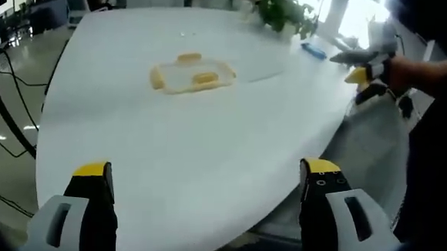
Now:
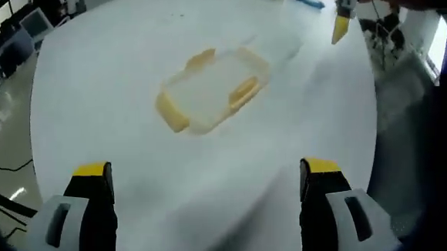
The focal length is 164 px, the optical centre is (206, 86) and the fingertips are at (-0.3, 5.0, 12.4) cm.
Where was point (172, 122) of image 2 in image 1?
[153, 83]
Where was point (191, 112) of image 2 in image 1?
[168, 82]
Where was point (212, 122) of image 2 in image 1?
[177, 90]
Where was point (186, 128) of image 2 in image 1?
[161, 89]
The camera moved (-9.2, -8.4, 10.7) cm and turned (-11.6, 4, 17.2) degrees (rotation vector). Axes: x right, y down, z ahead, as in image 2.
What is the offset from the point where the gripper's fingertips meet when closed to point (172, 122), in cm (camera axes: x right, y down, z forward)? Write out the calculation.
Match in image 1: (153, 83)
Lens distortion: small
Corrected for the turn = (153, 83) rotated by (11.6, -4, -17.2) degrees = (136, 68)
Disparity in y = 68 - 122 = -54 px
Pixels from centre = 68 - 86 = -18 px
Depth = (focal length * move down - pixels from centre * move ahead) / disparity = (164 * (-8.4) - (-18) * 10.7) / (-54) = (-1377.6 - (-192.6)) / (-54) = -1185 / (-54) = 21.9 cm
Right of the camera: about -4.8 cm
Down from the camera: about 5.1 cm
Offset = (right, down, depth) - fingertips = (-4.8, 5.1, 21.9) - (-0.3, 5.0, 12.4) = (-4.5, 0.1, 9.5) cm
Between the fingers? no
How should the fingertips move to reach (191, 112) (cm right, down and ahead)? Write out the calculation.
Match in image 1: (168, 82)
Lens distortion: small
Corrected for the turn = (168, 82) rotated by (11.6, -4, -17.2) degrees = (150, 62)
Disparity in y = 62 - 112 = -50 px
Pixels from centre = 62 - 86 = -24 px
Depth = (focal length * move down - pixels from centre * move ahead) / disparity = (164 * (-8.4) - (-24) * 10.7) / (-50) = (-1377.6 - (-256.8)) / (-50) = -1120.8 / (-50) = 22.4 cm
Right of the camera: about -2.1 cm
Down from the camera: about 3.7 cm
Offset = (right, down, depth) - fingertips = (-2.1, 3.7, 22.4) - (-0.3, 5.0, 12.4) = (-1.8, -1.3, 10.0) cm
Between the fingers? no
